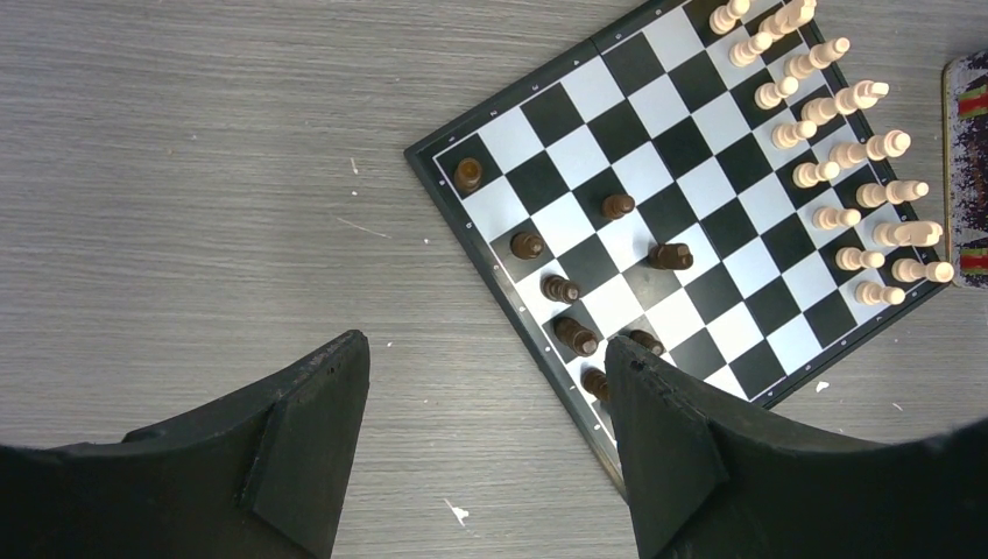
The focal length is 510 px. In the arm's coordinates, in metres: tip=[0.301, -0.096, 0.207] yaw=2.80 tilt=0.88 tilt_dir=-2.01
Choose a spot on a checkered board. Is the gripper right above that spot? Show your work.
Checkered board: at (633, 119)
Where the gripper would land: (456, 309)
Gap right in the picture ≈ 0.114 m
Gap up in the picture ≈ 0.124 m
Picture right, in the arm's axes = (cos(yaw), sin(yaw)) = (cos(2.80), sin(2.80)) = (-0.942, 0.335)
Picture up, in the arm's axes = (-sin(yaw), cos(yaw)) = (-0.335, -0.942)
Move = gap right · picture right + gap up · picture up = 0.114 · (-0.942, 0.335) + 0.124 · (-0.335, -0.942) = (-0.149, -0.079) m
New position = tip + move = (0.301, -0.096) + (-0.149, -0.079) = (0.152, -0.175) m
Length of the move = √((-0.149)² + (-0.079)²) = 0.169 m
Lined up (within 0.02 m)? 0.169 ≥ 0.02, so no
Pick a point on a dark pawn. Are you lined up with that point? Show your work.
Dark pawn: at (670, 256)
Where the gripper would land: (456, 309)
Gap right in the picture ≈ 0.127 m
Gap up in the picture ≈ 0.034 m
Picture right, in the arm's axes = (cos(yaw), sin(yaw)) = (cos(2.80), sin(2.80)) = (-0.942, 0.335)
Picture up, in the arm's axes = (-sin(yaw), cos(yaw)) = (-0.335, -0.942)
Move = gap right · picture right + gap up · picture up = 0.127 · (-0.942, 0.335) + 0.034 · (-0.335, -0.942) = (-0.131, 0.011) m
New position = tip + move = (0.301, -0.096) + (-0.131, 0.011) = (0.170, -0.085) m
Length of the move = √((-0.131)² + 0.011²) = 0.131 m
Lined up (within 0.02 m)? 0.131 ≥ 0.02, so no
